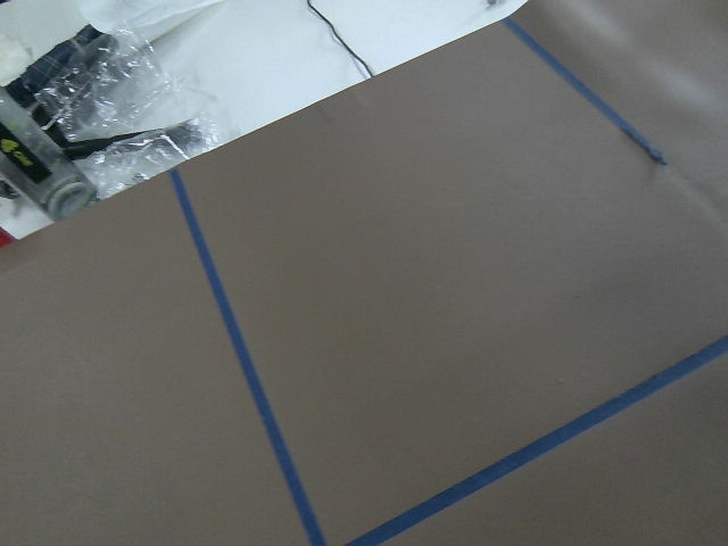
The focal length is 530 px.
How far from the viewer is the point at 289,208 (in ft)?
1.704

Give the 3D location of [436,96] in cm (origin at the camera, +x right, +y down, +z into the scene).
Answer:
(7.3, -18.4, 54.0)

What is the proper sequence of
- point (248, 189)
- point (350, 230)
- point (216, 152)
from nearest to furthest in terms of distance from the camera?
1. point (350, 230)
2. point (248, 189)
3. point (216, 152)

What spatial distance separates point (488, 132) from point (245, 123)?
373 millimetres

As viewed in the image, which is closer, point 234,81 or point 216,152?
point 216,152

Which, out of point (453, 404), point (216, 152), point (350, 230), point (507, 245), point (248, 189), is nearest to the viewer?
point (453, 404)

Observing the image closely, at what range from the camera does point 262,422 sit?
0.426 m

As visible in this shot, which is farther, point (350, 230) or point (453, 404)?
point (350, 230)

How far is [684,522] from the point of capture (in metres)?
0.331

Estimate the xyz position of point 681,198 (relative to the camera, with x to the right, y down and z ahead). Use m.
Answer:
(0.258, -0.063, 0.428)

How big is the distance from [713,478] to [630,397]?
2.64 inches

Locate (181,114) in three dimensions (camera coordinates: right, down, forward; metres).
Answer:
(-0.268, -0.237, 0.775)

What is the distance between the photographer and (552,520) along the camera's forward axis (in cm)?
34.9

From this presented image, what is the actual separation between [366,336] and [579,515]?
199mm

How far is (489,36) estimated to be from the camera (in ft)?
1.838

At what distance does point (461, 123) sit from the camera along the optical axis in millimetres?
517

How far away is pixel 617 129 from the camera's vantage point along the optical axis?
0.472 meters

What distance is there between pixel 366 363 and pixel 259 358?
0.094 m

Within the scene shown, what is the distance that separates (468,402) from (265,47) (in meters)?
0.647

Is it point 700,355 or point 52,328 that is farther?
point 52,328

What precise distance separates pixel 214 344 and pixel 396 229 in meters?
0.192

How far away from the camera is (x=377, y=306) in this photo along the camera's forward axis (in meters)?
0.449

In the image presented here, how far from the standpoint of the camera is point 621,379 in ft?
1.239
